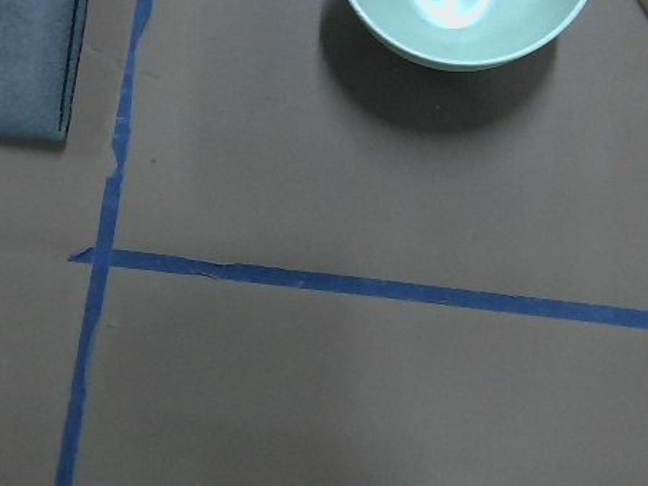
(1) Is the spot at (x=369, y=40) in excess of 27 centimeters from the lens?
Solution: yes
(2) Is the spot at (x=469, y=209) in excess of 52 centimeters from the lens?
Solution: no
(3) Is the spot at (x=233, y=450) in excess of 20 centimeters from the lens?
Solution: yes
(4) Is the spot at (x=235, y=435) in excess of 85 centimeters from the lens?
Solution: no
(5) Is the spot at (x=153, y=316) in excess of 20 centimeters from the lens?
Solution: yes
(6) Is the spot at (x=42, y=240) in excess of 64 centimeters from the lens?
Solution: no
